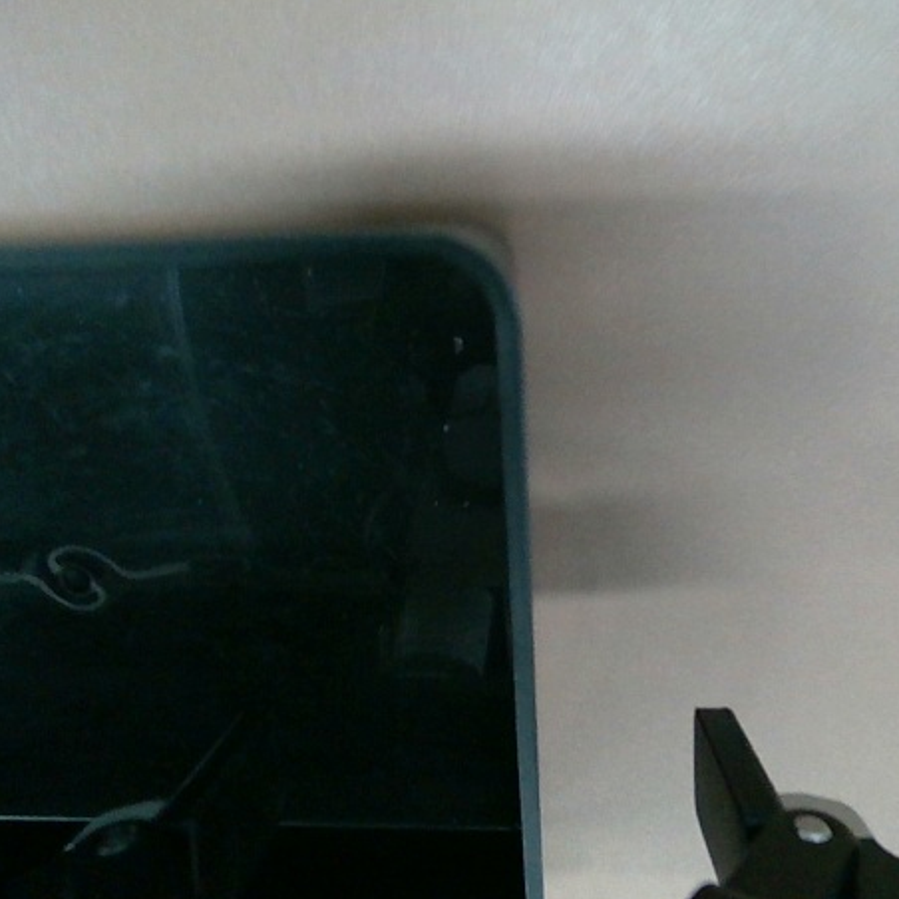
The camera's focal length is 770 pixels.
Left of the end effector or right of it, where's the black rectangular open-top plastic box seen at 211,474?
My answer: left.
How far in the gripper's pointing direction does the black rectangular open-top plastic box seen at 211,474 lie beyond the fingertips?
Approx. 3.9 centimetres.
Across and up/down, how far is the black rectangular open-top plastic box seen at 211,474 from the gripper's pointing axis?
It's 7.2 centimetres to the left and 4.9 centimetres up in the gripper's frame.
